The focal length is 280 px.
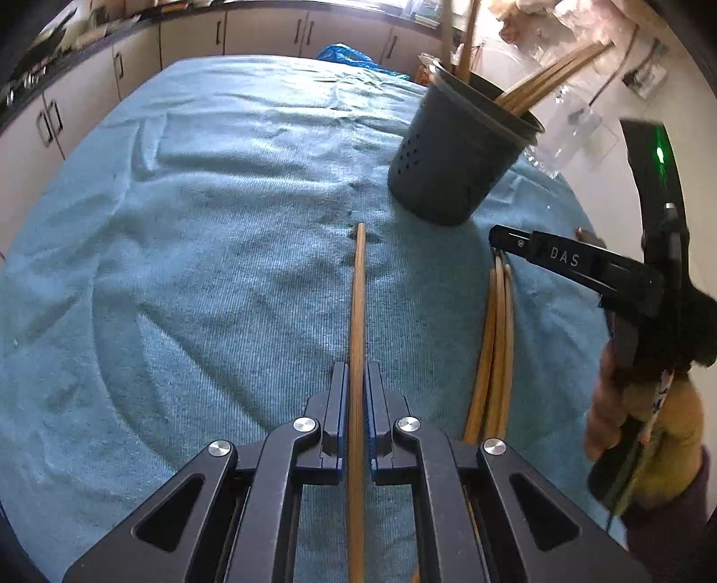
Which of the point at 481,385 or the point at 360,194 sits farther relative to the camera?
the point at 360,194

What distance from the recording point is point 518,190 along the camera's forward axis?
26.4 cm

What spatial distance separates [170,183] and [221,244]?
74 mm

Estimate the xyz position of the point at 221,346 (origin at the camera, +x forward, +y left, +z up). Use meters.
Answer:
(0.119, 0.064, -0.023)

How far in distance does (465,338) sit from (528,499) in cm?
11.9

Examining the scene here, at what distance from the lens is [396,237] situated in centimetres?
17.7

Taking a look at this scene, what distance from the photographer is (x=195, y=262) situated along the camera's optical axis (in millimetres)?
133

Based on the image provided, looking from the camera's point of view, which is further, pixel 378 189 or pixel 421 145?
pixel 378 189

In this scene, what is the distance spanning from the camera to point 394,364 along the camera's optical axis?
139 mm

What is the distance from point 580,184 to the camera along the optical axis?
0.429 m

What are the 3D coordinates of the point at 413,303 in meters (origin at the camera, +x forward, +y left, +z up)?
(0.158, -0.034, -0.002)

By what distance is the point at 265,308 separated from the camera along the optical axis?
0.134 m

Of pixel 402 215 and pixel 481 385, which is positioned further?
pixel 402 215

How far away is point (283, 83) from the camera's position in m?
0.250

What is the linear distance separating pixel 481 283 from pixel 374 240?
3.23 inches

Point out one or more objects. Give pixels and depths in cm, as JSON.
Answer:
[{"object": "wrinkled teal cloth", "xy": [201, 224], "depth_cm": 14.4}, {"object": "single wooden chopstick", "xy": [357, 323], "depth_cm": 13.9}, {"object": "dark utensil holder", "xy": [456, 152], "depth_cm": 13.9}]

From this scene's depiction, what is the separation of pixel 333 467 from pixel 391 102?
368 millimetres

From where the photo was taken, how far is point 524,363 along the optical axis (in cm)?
16.2
